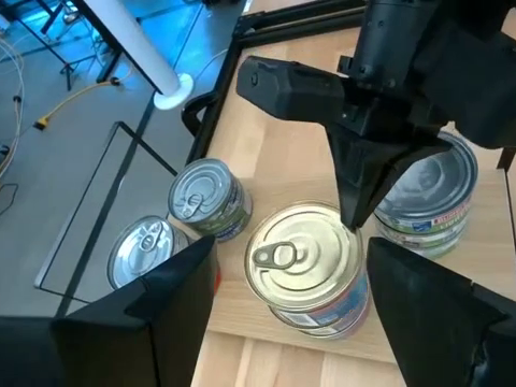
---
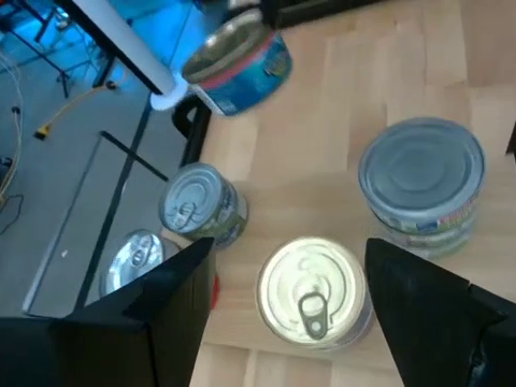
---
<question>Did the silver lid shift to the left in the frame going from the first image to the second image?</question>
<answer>No</answer>
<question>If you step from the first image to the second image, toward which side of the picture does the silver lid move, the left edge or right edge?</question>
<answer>Right edge</answer>
